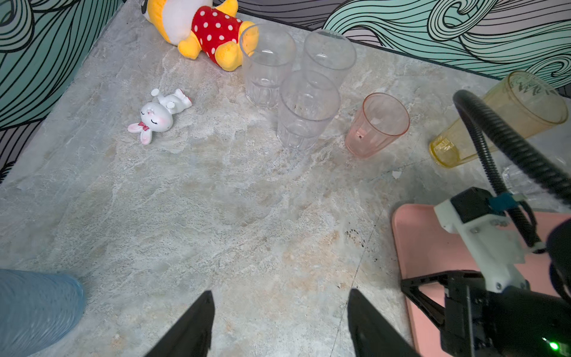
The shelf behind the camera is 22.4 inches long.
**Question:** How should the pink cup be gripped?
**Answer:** Gently, around its sides

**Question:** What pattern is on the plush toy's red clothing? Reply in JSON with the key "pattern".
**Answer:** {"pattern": "white polka dots"}

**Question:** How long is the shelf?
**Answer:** The shelf is 22.4 inches long.

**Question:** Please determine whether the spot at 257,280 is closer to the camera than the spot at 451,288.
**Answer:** no

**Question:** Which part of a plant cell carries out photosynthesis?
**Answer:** The chloroplast

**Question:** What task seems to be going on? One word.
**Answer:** Tidying

